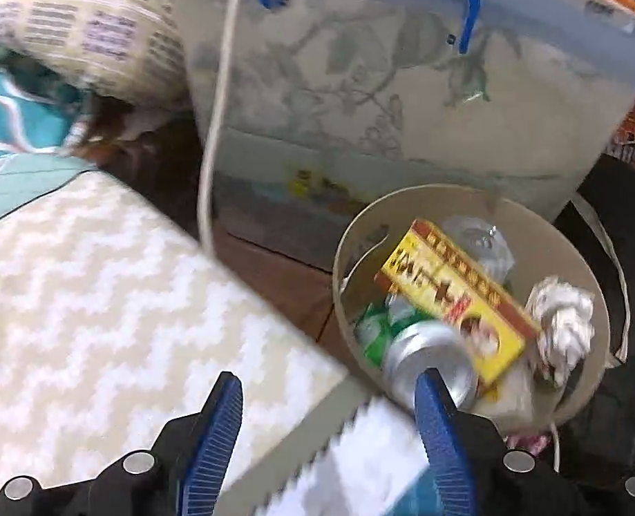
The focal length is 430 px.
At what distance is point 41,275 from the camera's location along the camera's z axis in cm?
24.4

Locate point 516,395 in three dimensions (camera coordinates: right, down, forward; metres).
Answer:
(0.128, 0.087, 0.241)

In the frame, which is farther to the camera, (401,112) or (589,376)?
(401,112)

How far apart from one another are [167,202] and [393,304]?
1.064ft

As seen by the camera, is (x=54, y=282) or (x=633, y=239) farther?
(x=633, y=239)

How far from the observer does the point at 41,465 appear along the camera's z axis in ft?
0.544

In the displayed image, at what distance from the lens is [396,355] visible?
232 millimetres

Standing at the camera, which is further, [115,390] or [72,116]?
[72,116]

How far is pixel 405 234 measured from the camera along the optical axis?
339 mm

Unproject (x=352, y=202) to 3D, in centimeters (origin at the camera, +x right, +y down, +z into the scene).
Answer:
(3.4, -5.4, 40.8)

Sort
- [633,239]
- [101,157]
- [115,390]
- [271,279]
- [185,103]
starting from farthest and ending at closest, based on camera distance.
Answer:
[633,239], [271,279], [185,103], [101,157], [115,390]

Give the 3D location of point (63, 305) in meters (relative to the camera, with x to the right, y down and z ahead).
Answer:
(-0.160, 0.028, 0.232)

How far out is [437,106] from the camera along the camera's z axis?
0.301 m

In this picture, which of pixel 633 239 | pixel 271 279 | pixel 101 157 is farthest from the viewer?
pixel 633 239

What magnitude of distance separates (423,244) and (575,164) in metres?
0.157

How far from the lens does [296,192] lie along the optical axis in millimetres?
431

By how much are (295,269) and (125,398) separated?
0.344m

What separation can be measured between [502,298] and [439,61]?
17.2cm

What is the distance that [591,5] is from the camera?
8.21 inches

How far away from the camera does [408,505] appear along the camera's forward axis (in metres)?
0.166

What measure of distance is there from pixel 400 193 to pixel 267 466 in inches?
8.96

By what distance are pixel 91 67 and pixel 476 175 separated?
1.256 ft

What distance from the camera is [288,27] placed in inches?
11.70
